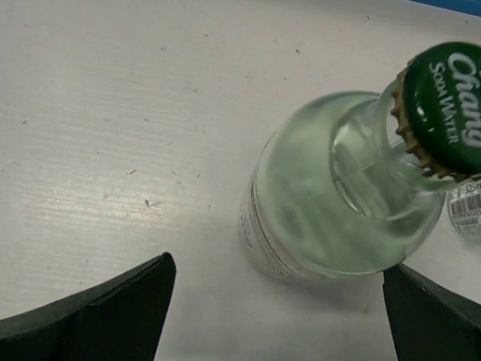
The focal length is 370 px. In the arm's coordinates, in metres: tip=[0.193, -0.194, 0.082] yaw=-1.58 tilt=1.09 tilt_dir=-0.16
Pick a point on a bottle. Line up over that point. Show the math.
Bottle: pixel (350, 183)
Going straight down, the gripper lands at: (277, 266)
Gap right in the picture ≈ 0.004 m
Gap up in the picture ≈ 0.017 m
Picture right, in the arm's axes = (cos(yaw), sin(yaw)) = (cos(-1.58), sin(-1.58)) = (-0.009, -1.000)
Picture up, in the arm's axes = (-sin(yaw), cos(yaw)) = (1.000, -0.009)
Move = gap right × picture right + gap up × picture up = 0.004 × (-0.009, -1.000) + 0.017 × (1.000, -0.009) = (0.017, -0.004) m
Target = tip + move = (0.193, -0.194) + (0.017, -0.004) = (0.210, -0.198) m
Length of the move = √(0.017² + (-0.004)²) = 0.017 m
Lined up to begin with (within 0.02 m)? 0.017 < 0.02, so yes
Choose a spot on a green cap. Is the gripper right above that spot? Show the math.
Green cap: pixel (459, 96)
Going straight down, the gripper lands at: (277, 266)
Gap right in the picture ≈ 0.012 m
Gap up in the picture ≈ 0.026 m
Picture right, in the arm's axes = (cos(yaw), sin(yaw)) = (cos(-1.58), sin(-1.58)) = (-0.009, -1.000)
Picture up, in the arm's axes = (-sin(yaw), cos(yaw)) = (1.000, -0.009)
Move = gap right × picture right + gap up × picture up = 0.012 × (-0.009, -1.000) + 0.026 × (1.000, -0.009) = (0.026, -0.012) m
Target = tip + move = (0.193, -0.194) + (0.026, -0.012) = (0.219, -0.206) m
Length of the move = √(0.026² + (-0.012)²) = 0.029 m
Lined up (within 0.02 m)? 0.029 ≥ 0.02, so no
